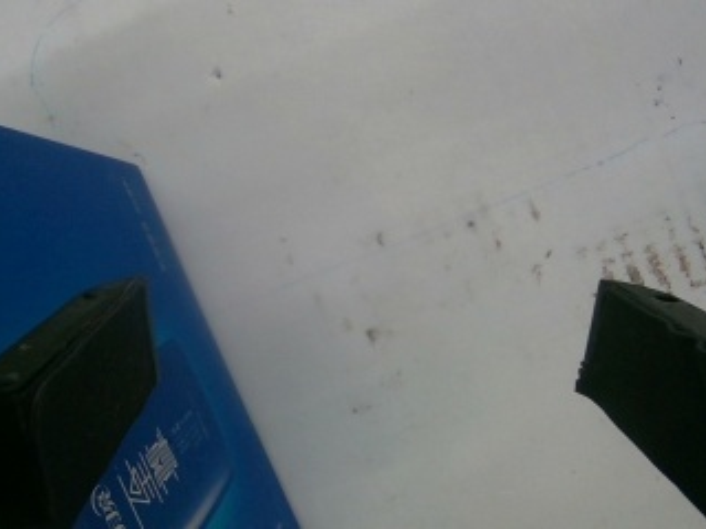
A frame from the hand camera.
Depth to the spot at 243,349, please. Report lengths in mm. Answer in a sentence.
In camera coordinates, the spot at 243,349 has a depth of 257 mm.
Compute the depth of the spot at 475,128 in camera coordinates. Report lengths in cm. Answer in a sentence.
From the viewpoint of this photo, the spot at 475,128 is 24.4 cm away.
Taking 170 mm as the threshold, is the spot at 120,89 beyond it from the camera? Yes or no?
Yes.
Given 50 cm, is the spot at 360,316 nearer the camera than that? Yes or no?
Yes.
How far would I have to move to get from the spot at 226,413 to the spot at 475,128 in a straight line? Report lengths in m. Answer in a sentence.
The straight-line distance between the spot at 226,413 and the spot at 475,128 is 0.187 m.
